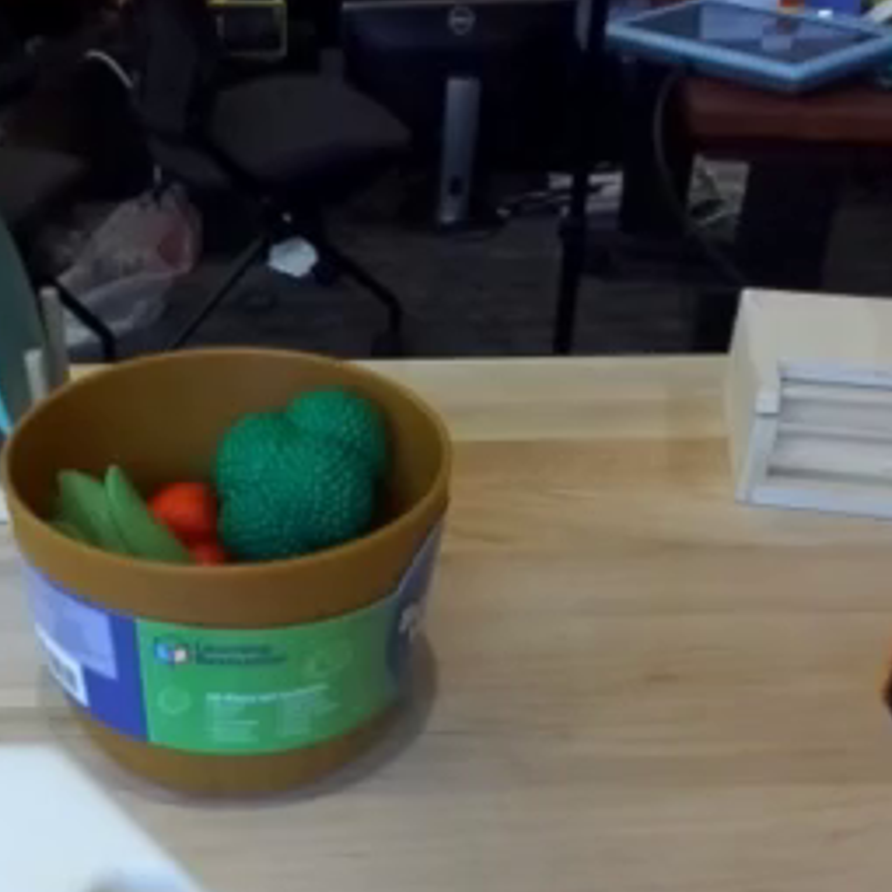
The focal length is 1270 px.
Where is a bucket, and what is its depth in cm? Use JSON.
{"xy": [225, 666], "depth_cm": 36.3}
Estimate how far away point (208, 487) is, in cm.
43.0
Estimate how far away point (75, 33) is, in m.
3.133
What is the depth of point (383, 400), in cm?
42.6
